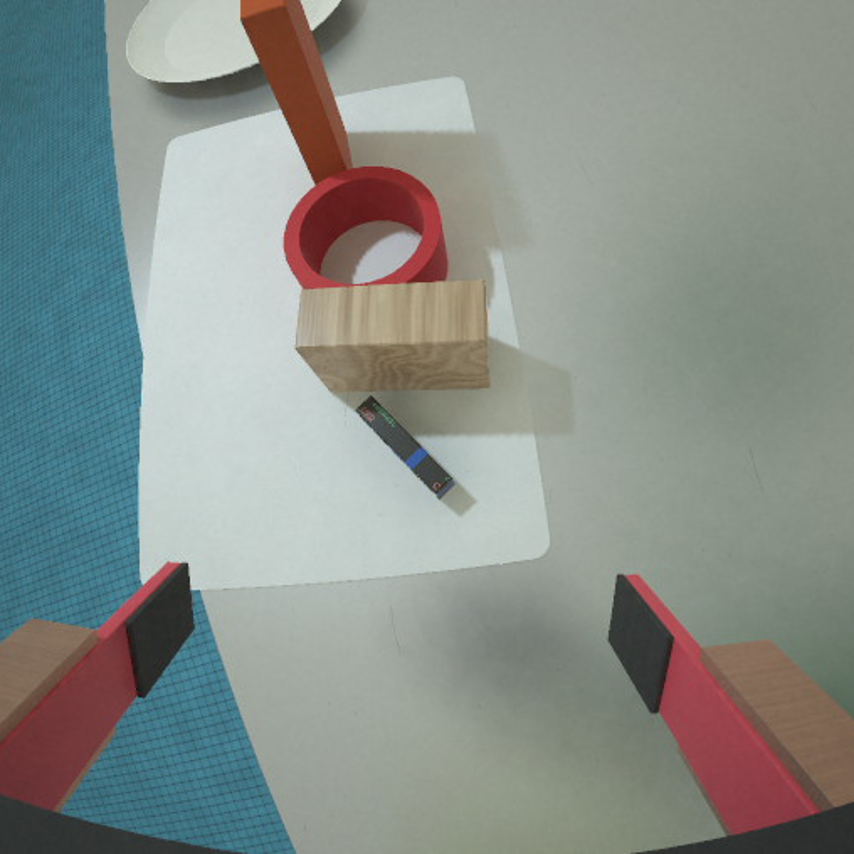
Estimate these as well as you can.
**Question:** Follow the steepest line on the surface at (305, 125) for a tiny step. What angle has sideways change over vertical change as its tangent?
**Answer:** roughly 0°

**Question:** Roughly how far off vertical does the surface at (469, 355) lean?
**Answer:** roughly 0°

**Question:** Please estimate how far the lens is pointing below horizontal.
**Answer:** roughly 73°

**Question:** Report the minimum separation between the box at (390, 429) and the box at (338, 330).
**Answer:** roughly 0.01 m

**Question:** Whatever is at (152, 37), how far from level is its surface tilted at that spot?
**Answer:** roughly 31°

